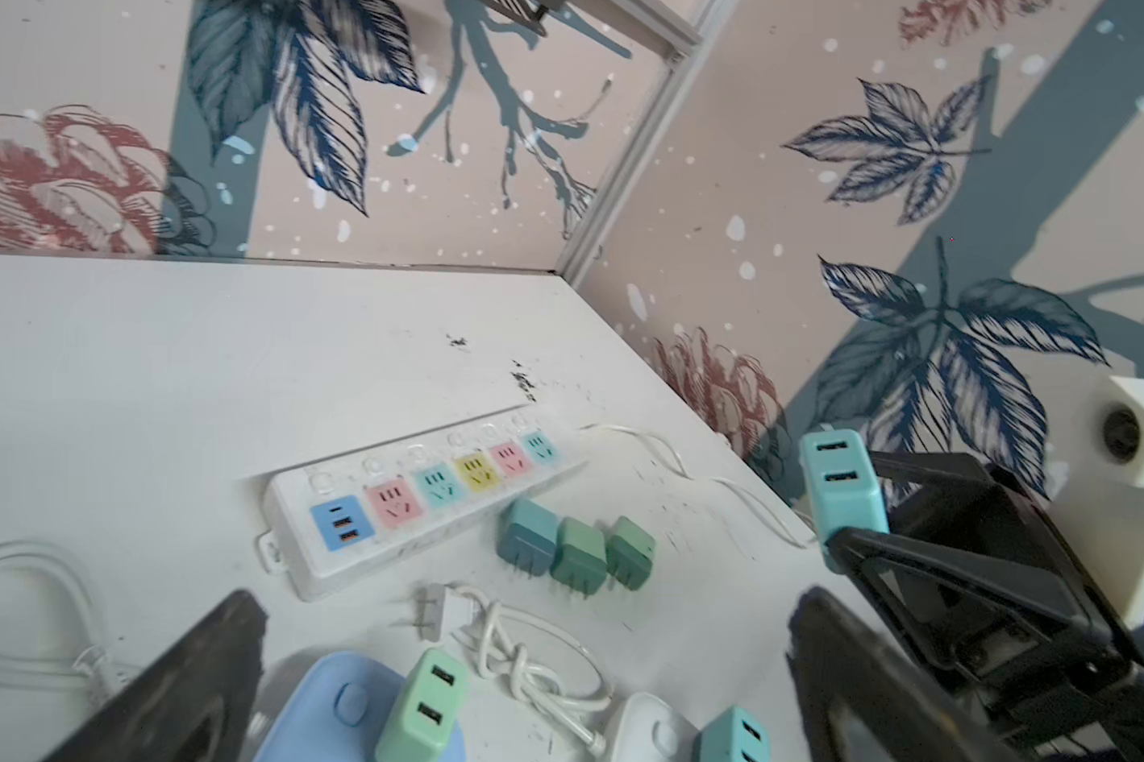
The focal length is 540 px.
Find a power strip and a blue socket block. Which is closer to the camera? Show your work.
Power strip: at (380, 501), depth ≈ 39.2 cm
Blue socket block: at (530, 528), depth ≈ 44.3 cm
Comparison: 39.2 < 44.3
Closer: power strip
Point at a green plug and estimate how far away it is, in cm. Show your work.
Pixel: (418, 729)
Opposite edges: (392, 708), (450, 736)
Size in pixels = sqrt((450 - 392)^2 + (736 - 708)^2) = 64 px
Real size ≈ 2.9 cm
Depth = focal length * real size / size in pixels = 540 * 2.9 / 64 = 24.5 cm
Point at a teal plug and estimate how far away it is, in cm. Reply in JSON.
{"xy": [579, 568], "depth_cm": 44.0}
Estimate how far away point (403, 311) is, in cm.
65.5
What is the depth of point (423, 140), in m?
0.697
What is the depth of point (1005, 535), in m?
0.241
